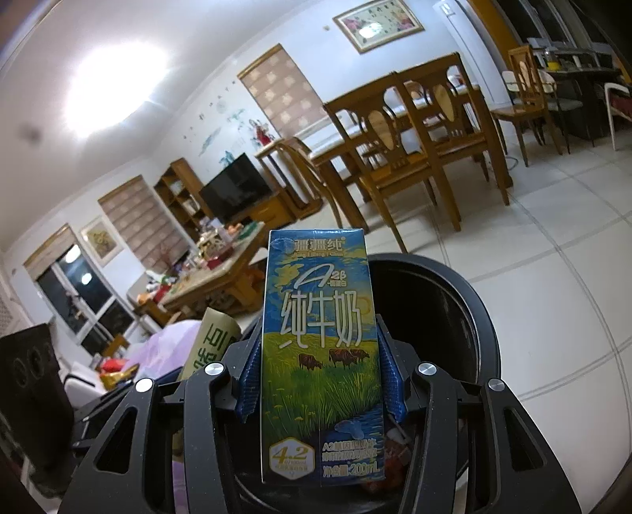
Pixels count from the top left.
[request] Is it the surface at column 236, row 235 or the surface at column 159, row 217 that's farther from the camera? Answer in a sentence.
[reply] From the camera's viewpoint, the farther of the surface at column 236, row 235 and the surface at column 159, row 217 is the surface at column 159, row 217.
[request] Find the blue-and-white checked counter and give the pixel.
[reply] The camera can't see the blue-and-white checked counter from here.
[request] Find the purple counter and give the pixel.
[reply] I can't spot any purple counter.
[request] Depth-wise, the surface at column 166, row 238 or the bin located at column 466, row 316: which comes first? Answer in a sentence.
[reply] Out of the surface at column 166, row 238 and the bin located at column 466, row 316, closest to the camera is the bin located at column 466, row 316.
